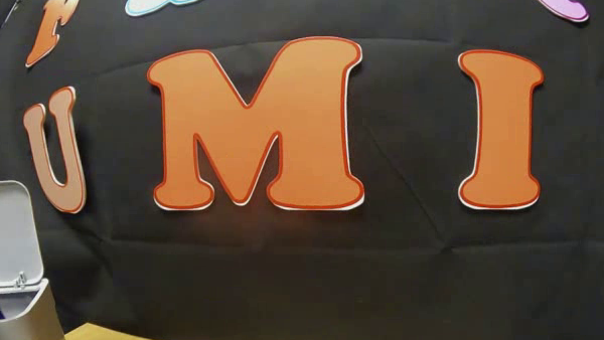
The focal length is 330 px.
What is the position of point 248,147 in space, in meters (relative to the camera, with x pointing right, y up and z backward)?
(-0.085, 0.042, -0.508)

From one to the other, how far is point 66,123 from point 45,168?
0.167 meters

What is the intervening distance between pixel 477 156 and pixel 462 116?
7.8 cm

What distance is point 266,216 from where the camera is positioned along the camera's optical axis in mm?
522

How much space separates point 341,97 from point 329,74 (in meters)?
0.046

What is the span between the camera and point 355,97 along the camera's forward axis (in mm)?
492

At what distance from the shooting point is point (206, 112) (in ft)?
1.684

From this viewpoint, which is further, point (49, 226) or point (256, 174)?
point (49, 226)

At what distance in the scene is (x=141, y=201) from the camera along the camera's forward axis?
0.554 meters

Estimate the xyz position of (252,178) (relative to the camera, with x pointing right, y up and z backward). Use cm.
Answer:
(-7.9, -1.4, -51.2)

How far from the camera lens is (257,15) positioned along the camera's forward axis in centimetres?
51.4

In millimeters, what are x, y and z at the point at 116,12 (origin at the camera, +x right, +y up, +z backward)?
(-410, 428, -565)

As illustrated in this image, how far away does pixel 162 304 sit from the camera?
589 mm

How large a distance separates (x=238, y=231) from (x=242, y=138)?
0.179 meters

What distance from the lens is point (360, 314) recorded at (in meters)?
0.530

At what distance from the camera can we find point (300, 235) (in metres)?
0.520

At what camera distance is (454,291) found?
0.500 m

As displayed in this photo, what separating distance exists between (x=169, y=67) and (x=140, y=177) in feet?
0.765

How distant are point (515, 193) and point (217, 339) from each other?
0.678 m

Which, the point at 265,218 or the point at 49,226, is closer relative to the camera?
the point at 265,218
